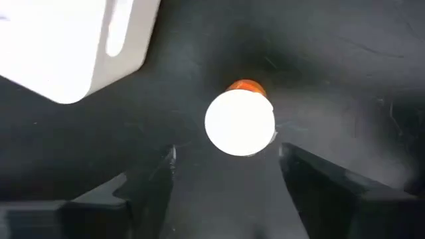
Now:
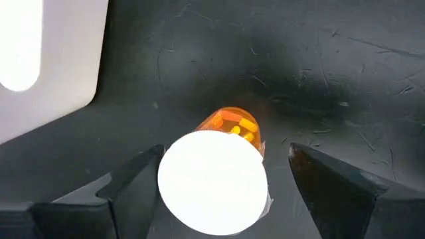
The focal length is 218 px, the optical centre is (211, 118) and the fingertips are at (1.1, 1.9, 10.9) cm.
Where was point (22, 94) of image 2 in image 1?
[112, 58]
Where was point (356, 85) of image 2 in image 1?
[336, 69]
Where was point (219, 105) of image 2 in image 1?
[238, 77]
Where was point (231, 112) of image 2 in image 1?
[248, 82]
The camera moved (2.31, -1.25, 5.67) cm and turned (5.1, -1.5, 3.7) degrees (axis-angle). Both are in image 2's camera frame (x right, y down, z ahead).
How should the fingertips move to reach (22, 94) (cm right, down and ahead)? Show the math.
Same point in image 1: (112, 58)
Lens distortion: small
Without the rotation = (112, 58) rotated by (-5.1, 1.5, -3.7) degrees = (118, 85)
Disparity in x = 118 - 22 = 96 px
Pixels from centre = 118 - 211 = -93 px
Depth = (focal length * move right - pixels from centre * move ahead) / disparity = (218 * 2.31 - (-93) * 5.67) / 96 = (503.58 - (-527.31)) / 96 = 1030.89 / 96 = 10.7 cm
Right of the camera = (x - centre x) * depth / focal length = (22 - 211) * 10.7 / 218 = -9.3 cm
Down from the camera = (y - centre y) * depth / focal length = (94 - 118) * 10.7 / 218 = -1.2 cm
From the fingertips = (right, down, depth) - fingertips = (-9.3, -1.2, 10.7) - (1.1, 1.9, 10.9) = (-10.4, -3.1, -0.2) cm
Would the fingertips close on that exact spot? no
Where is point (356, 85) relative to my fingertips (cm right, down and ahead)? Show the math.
Same point in image 1: (336, 69)
Lens distortion: small
Without the rotation = (336, 69) rotated by (-5.1, 1.5, -3.7) degrees = (339, 80)
Disparity in x = 339 - 356 = -17 px
Pixels from centre = 339 - 211 = 128 px
Depth = (focal length * move right - pixels from centre * move ahead) / disparity = (218 * 2.31 - 128 * 5.67) / (-17) = (503.58 - 725.76) / (-17) = -222.18 / (-17) = 13.1 cm
Right of the camera = (x - centre x) * depth / focal length = (356 - 211) * 13.1 / 218 = 8.7 cm
Down from the camera = (y - centre y) * depth / focal length = (85 - 118) * 13.1 / 218 = -2.0 cm
From the fingertips = (right, down, depth) - fingertips = (8.7, -2.0, 13.1) - (1.1, 1.9, 10.9) = (7.6, -3.9, 2.2) cm
Would the fingertips close on that exact spot? no
